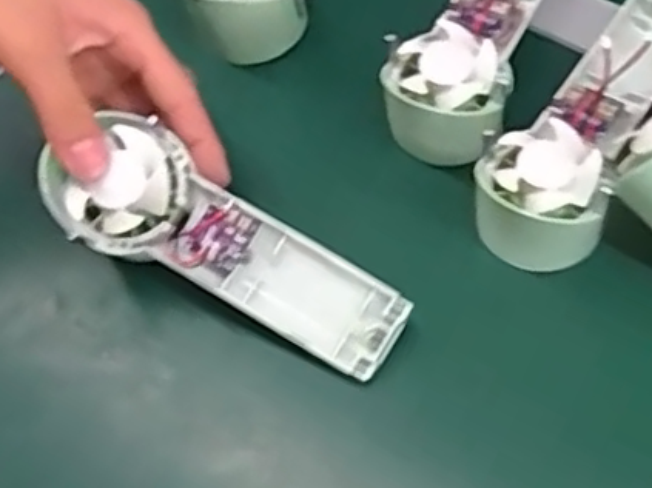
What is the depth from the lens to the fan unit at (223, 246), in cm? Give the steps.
Edge pixels: (43, 146), (406, 324)
Actual size parallel to the image plane ≈ 18.6 cm
Apparent size = √((406 − 43)² + (324 − 146)²) = 404 px
Focal length ≈ 880 px
Distance = focal length × actual size / apparent size = 880 × 18.6 / 404 = 40.5 cm
